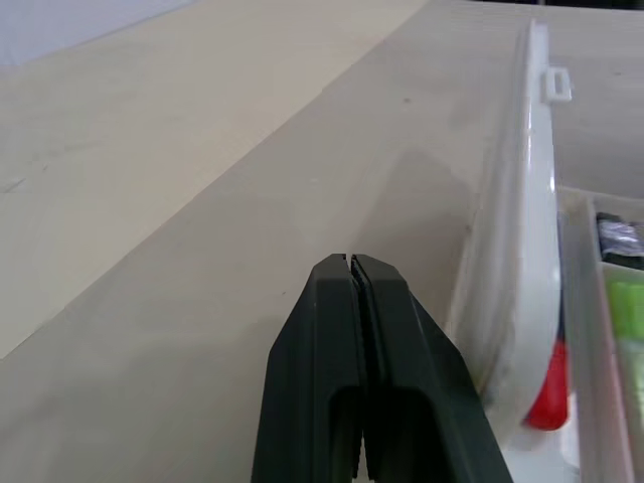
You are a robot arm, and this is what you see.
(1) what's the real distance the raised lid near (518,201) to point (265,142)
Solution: 24.4 centimetres
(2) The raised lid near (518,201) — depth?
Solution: 8.1 centimetres
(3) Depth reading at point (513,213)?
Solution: 8.1 centimetres
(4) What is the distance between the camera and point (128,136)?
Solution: 31.7 centimetres
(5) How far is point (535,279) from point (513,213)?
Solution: 1.9 centimetres
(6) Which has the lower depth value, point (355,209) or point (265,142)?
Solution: point (355,209)
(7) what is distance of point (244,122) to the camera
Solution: 32.7 centimetres
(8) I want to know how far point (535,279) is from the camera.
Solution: 6.6 centimetres
